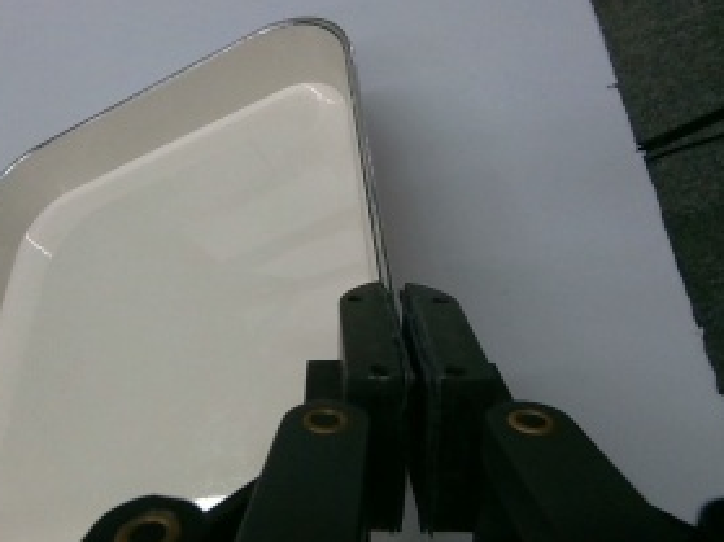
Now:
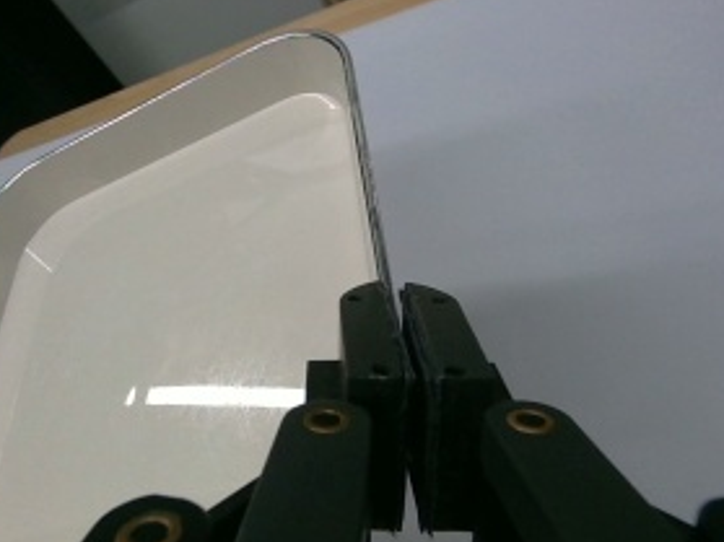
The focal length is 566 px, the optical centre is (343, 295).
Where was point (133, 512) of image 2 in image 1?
on the gripper
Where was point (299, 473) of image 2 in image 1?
on the gripper
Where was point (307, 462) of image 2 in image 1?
on the gripper
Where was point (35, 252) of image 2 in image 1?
moved
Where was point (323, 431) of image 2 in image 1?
on the gripper
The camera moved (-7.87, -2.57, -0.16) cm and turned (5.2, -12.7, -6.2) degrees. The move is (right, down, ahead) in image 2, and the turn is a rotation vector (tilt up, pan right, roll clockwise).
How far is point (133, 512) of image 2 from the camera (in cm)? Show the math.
Same point in image 1: it moves with the camera, so can't triangulate
Depth ≈ 5.8 cm
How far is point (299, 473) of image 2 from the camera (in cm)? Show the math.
Same point in image 1: it moves with the camera, so can't triangulate
Depth ≈ 6.1 cm
